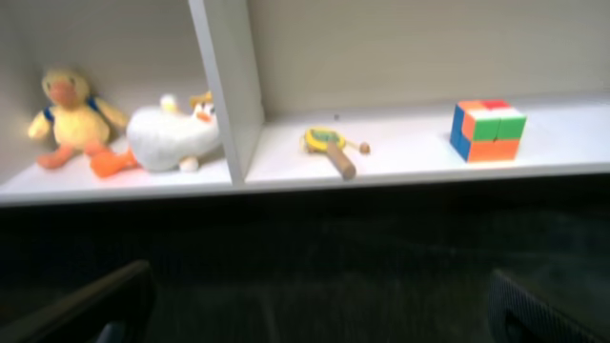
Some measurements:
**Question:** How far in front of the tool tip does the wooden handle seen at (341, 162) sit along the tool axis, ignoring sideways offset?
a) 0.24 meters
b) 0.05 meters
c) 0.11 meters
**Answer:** a)

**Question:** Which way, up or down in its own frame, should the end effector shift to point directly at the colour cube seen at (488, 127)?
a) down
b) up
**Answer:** a)

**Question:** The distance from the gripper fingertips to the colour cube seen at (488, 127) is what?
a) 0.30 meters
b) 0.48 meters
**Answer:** a)

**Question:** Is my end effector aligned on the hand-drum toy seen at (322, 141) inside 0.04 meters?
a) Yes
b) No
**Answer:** b)

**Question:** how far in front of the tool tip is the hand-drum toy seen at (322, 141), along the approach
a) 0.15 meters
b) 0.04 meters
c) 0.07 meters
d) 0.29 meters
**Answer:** d)

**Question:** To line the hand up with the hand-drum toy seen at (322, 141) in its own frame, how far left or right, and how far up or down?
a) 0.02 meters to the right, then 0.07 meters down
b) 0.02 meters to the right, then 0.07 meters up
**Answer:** a)

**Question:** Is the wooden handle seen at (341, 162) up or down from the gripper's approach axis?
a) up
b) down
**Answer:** b)

